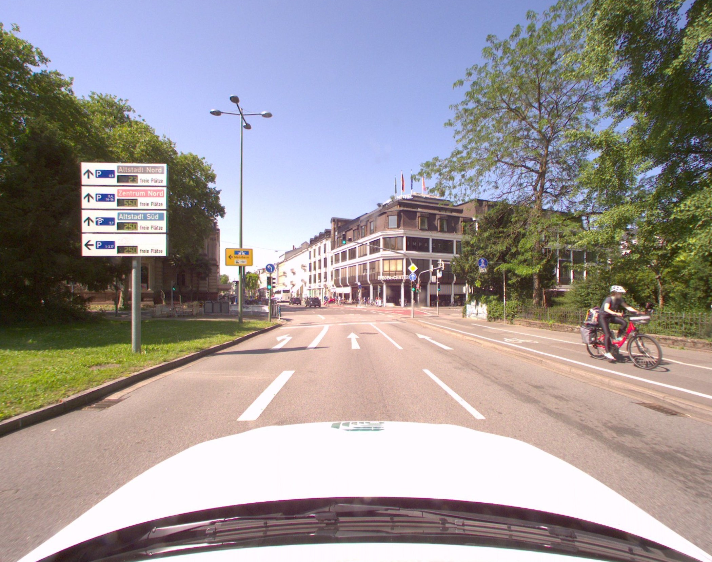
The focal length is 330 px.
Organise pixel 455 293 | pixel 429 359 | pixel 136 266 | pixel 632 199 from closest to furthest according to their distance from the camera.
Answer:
1. pixel 429 359
2. pixel 632 199
3. pixel 136 266
4. pixel 455 293

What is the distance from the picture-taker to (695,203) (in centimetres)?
751

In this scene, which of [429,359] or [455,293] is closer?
[429,359]

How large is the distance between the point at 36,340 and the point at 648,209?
782 inches

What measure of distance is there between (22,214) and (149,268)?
31.9 metres

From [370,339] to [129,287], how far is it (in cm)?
4073

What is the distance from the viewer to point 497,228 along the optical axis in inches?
854

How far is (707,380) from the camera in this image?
5.63 meters

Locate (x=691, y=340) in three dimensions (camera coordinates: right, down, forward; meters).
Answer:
(9.13, 1.62, 8.94)

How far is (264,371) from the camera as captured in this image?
691 cm

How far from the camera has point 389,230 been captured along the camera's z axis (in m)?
50.1

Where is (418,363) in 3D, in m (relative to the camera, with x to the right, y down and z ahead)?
(1.48, 1.94, 7.67)

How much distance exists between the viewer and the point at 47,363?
660cm

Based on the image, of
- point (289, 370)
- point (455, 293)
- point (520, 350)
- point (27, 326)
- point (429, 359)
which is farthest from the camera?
point (455, 293)

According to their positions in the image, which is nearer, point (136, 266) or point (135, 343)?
point (135, 343)

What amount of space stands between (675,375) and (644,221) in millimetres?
7669

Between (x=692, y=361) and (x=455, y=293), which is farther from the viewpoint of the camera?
(x=455, y=293)

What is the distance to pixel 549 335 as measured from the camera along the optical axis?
12.5m

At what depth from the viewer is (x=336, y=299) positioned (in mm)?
60716

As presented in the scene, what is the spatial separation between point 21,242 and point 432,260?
4612cm

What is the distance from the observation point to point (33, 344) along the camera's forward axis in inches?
363

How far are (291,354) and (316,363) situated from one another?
1.69 meters

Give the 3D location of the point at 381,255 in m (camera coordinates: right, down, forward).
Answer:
(3.87, -3.81, 50.24)
